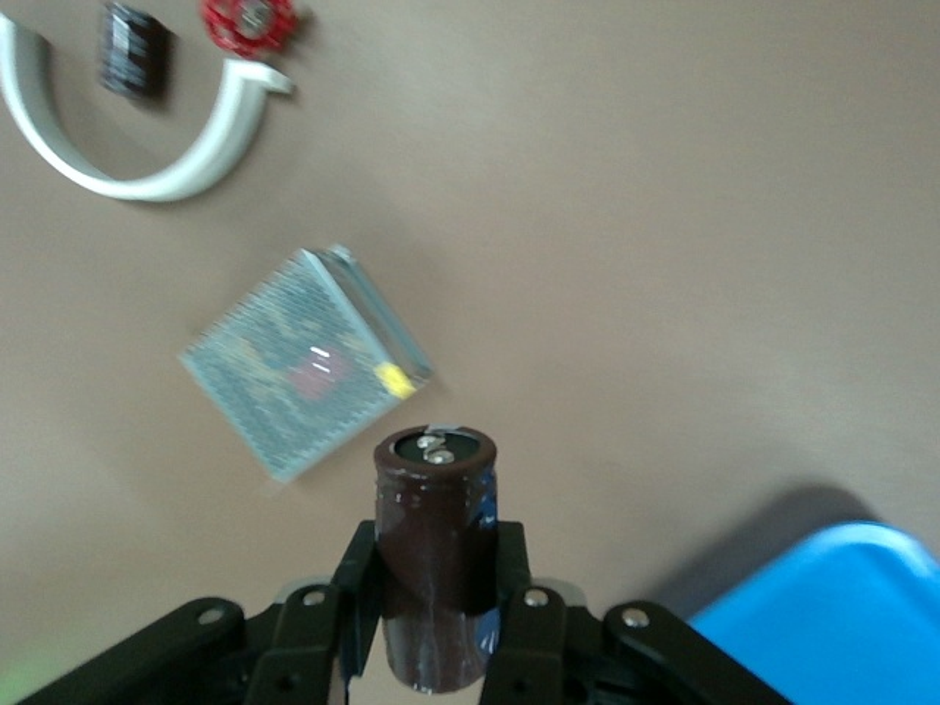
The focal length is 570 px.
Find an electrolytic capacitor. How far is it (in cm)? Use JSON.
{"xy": [434, 514], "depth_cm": 13.1}
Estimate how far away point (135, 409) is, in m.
0.40
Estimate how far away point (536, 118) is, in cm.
32.5
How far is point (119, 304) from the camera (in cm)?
39.1
